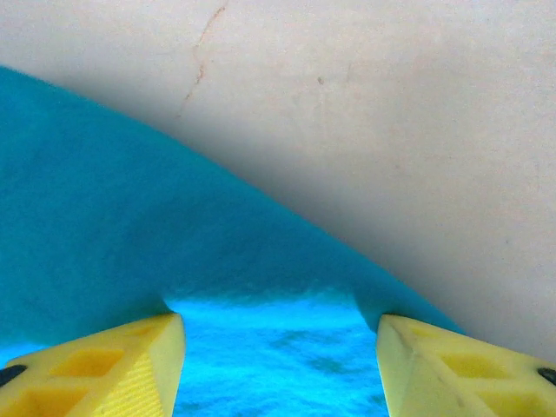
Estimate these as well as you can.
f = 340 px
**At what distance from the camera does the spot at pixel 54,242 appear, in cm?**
10.3 centimetres

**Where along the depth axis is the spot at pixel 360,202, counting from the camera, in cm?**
11.3 centimetres

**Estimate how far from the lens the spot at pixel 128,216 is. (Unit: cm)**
10.0 centimetres

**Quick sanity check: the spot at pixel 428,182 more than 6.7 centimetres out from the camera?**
yes

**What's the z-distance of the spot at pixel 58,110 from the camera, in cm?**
10.3 centimetres

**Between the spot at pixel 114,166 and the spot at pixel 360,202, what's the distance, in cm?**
7.8 centimetres

